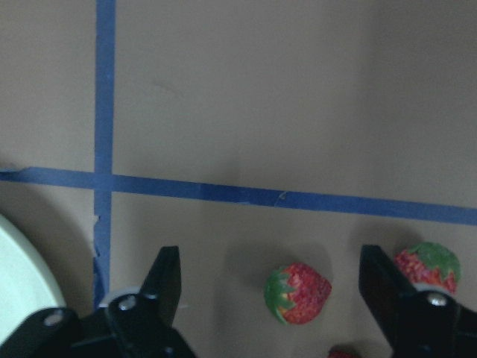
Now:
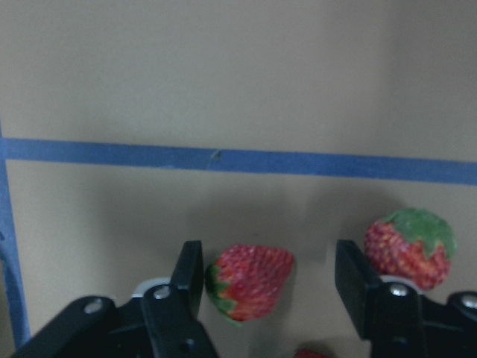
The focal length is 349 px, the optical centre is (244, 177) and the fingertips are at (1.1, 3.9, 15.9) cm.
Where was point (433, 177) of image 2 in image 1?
[444, 218]
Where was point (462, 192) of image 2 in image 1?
[464, 231]
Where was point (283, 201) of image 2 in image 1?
[332, 231]
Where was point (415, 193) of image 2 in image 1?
[431, 230]
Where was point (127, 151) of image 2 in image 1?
[212, 189]
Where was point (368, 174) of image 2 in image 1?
[397, 215]
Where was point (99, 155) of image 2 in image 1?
[189, 191]
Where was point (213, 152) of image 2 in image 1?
[281, 193]
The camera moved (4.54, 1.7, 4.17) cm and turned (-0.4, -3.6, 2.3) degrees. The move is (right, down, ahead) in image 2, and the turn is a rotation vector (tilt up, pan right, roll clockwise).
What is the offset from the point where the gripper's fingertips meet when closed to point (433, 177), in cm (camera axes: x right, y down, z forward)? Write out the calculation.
Match in image 1: (444, 218)
Lens distortion: small
Without the rotation = (444, 218) rotated by (0.4, 3.6, -2.3) degrees = (476, 208)
Shift in x = 476 - 433 = 43 px
Pixels from centre = 476 - 244 = 232 px
Depth = (focal length * move right - pixels from centre * move ahead) / shift = (349 * 4.54 - 232 * 4.17) / 43 = (1584.46 - 967.44) / 43 = 617.02 / 43 = 14.3 cm
Right of the camera = (x - centre x) * depth / focal length = (433 - 244) * 14.3 / 349 = 7.7 cm
Down from the camera = (y - centre y) * depth / focal length = (177 - 177) * 14.3 / 349 = 0.0 cm
From the fingertips = (right, down, depth) - fingertips = (7.7, 0.0, 14.3) - (1.1, 3.9, 15.9) = (6.6, -3.9, -1.6) cm
Would the fingertips close on that exact spot? no
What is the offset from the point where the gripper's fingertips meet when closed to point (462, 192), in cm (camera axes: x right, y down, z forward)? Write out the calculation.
Match in image 1: (464, 231)
Lens distortion: small
Without the rotation = (464, 231) rotated by (0.4, 3.6, -2.3) degrees = (498, 221)
Shift in x = 498 - 462 = 36 px
Pixels from centre = 498 - 244 = 254 px
Depth = (focal length * move right - pixels from centre * move ahead) / shift = (349 * 4.54 - 254 * 4.17) / 36 = (1584.46 - 1059.18) / 36 = 525.28 / 36 = 14.6 cm
Right of the camera = (x - centre x) * depth / focal length = (462 - 244) * 14.6 / 349 = 9.1 cm
Down from the camera = (y - centre y) * depth / focal length = (192 - 177) * 14.6 / 349 = 0.6 cm
From the fingertips = (right, down, depth) - fingertips = (9.1, 0.6, 14.6) - (1.1, 3.9, 15.9) = (8.0, -3.3, -1.3) cm
Would the fingertips close on that exact spot? no
